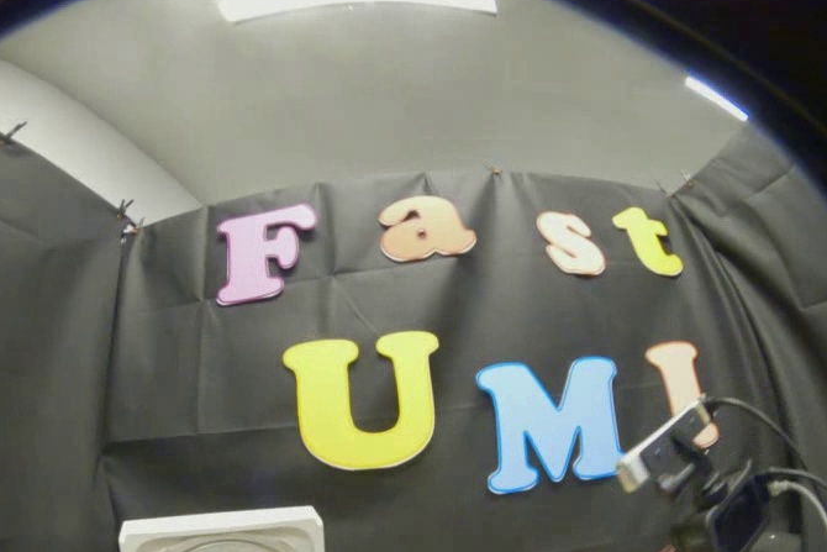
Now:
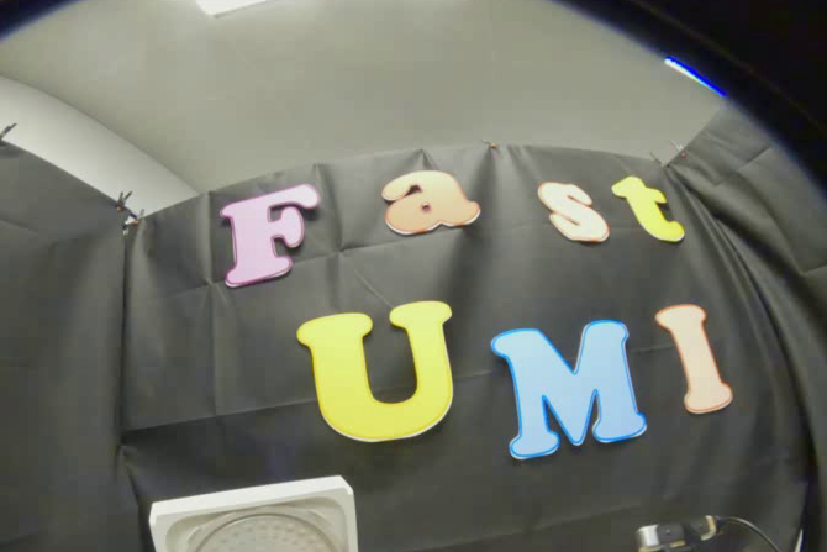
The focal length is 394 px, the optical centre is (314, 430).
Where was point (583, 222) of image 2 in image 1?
[579, 255]
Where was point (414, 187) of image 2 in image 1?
[412, 212]
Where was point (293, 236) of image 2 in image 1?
[287, 257]
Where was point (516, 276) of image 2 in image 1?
[507, 308]
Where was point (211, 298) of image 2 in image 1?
[201, 315]
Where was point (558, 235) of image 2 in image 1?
[553, 267]
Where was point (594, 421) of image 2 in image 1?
[575, 458]
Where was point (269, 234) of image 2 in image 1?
[264, 253]
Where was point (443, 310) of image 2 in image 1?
[431, 341]
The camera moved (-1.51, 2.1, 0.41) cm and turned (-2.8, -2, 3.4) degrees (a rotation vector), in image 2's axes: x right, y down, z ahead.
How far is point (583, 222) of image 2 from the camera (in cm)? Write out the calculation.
Match in image 1: (579, 255)
Lens distortion: too large to triangulate
Estimated depth ≈ 77.0 cm
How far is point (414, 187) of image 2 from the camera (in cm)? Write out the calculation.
Match in image 1: (412, 212)
Lens distortion: too large to triangulate
Estimated depth ≈ 92.6 cm
